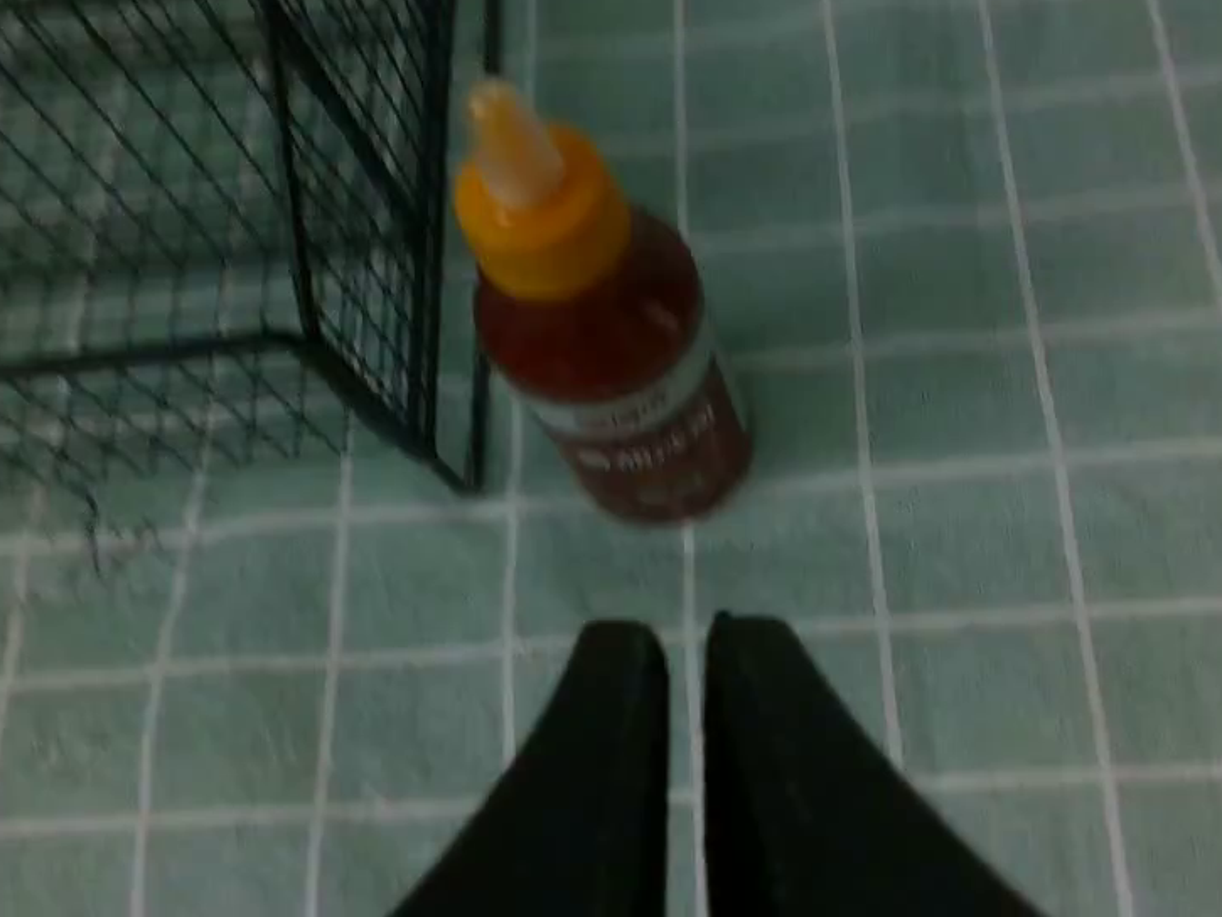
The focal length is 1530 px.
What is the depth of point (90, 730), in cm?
41.3
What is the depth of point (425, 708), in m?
0.399
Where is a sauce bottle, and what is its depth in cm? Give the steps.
Pixel: (592, 321)
Edge pixels: (497, 368), (680, 236)
Size in pixels = sqrt((680 - 497)^2 + (368 - 236)^2) = 226 px
Physical size: about 4.9 cm
Depth = focal length * physical size / size in pixels = 1530 * 4.9 / 226 = 33.2 cm
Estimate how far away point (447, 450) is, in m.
0.430
